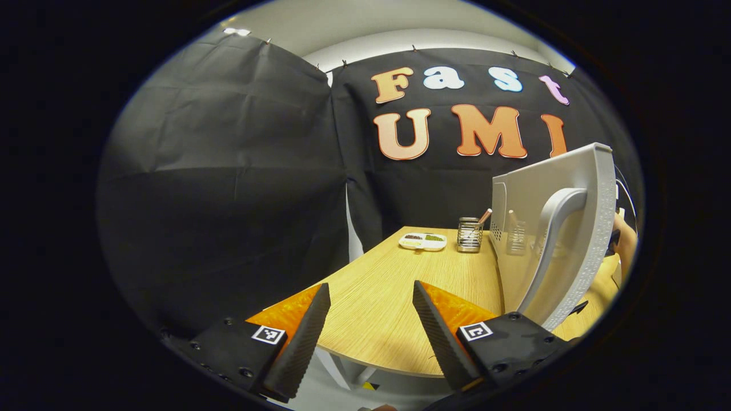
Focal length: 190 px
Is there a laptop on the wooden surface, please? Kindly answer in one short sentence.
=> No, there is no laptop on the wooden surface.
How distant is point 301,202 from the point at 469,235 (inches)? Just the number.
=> 27.4
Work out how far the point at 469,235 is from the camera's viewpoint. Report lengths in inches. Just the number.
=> 20.6
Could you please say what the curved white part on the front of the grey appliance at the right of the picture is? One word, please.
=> Handle
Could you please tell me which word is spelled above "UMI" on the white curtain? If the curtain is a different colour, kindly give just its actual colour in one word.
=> Black
